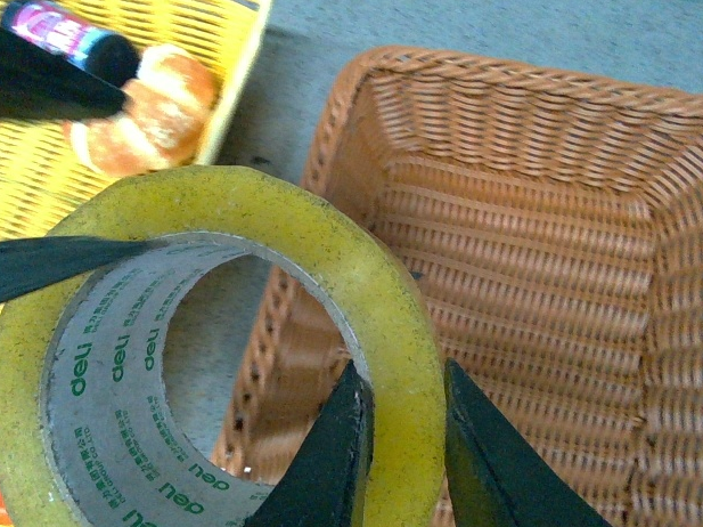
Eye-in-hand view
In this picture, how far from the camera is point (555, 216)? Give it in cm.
27.6 cm
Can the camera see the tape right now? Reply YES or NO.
YES
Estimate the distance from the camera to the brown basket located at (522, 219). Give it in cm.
27.7 cm
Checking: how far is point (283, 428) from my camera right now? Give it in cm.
22.5 cm
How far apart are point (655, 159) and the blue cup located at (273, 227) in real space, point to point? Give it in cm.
Can't see any blue cup
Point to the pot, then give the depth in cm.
Not found
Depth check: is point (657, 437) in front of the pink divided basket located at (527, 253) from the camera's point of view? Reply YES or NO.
Pink divided basket not visible
